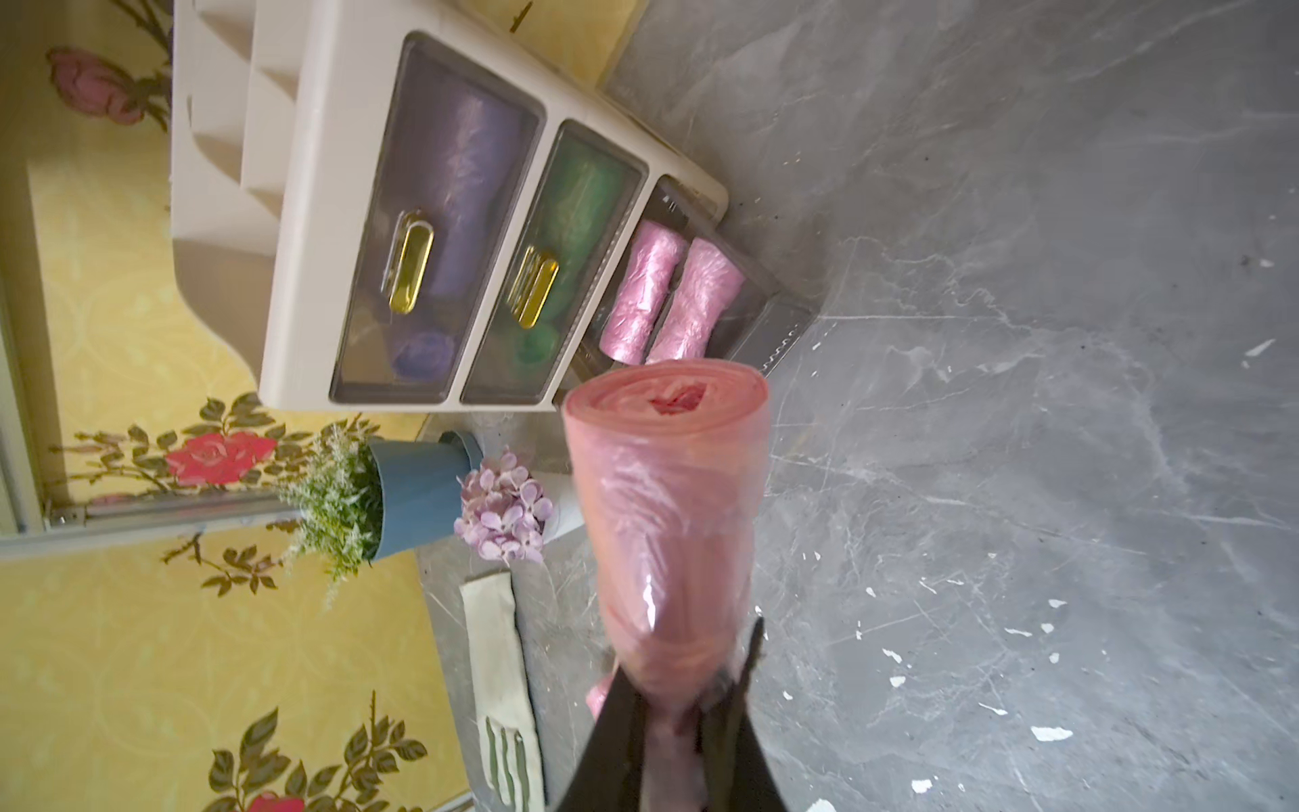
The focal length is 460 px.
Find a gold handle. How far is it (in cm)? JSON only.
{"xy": [538, 268], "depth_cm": 28.6}
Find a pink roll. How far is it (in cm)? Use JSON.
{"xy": [656, 243], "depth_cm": 33.4}
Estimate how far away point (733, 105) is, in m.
0.354
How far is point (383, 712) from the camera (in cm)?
68.1
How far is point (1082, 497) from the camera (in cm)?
22.1
